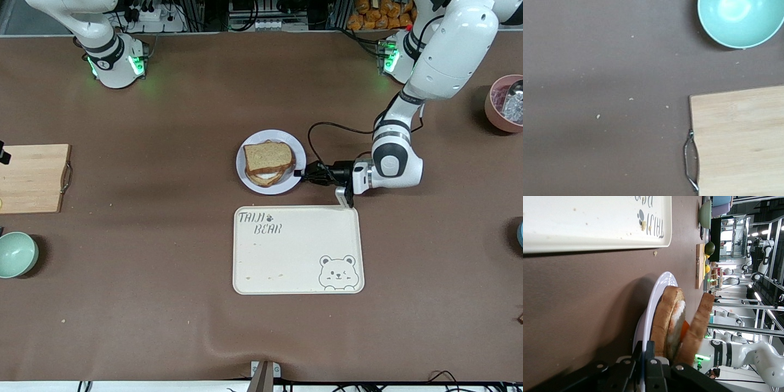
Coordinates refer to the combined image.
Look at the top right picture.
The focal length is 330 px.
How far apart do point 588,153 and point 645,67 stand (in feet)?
0.609

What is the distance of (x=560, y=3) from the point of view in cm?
53.8

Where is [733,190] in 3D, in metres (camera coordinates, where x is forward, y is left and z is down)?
(0.606, -0.138, 0.163)

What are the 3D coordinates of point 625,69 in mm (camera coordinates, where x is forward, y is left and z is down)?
(566, 50, -48)

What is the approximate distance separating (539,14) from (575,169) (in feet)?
0.937

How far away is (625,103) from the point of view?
1.893ft

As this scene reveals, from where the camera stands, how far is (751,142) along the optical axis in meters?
0.591

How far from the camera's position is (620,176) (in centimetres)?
60.1

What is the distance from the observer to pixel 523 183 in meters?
0.593

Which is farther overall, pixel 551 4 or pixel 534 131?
pixel 534 131

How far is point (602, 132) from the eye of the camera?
584mm

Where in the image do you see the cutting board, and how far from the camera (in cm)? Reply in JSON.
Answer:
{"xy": [775, 153], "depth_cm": 59.7}

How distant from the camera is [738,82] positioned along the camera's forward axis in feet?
1.910

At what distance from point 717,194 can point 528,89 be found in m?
0.385

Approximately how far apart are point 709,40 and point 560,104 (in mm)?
280

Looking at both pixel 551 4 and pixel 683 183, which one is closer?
pixel 551 4

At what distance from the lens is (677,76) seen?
1.883 feet
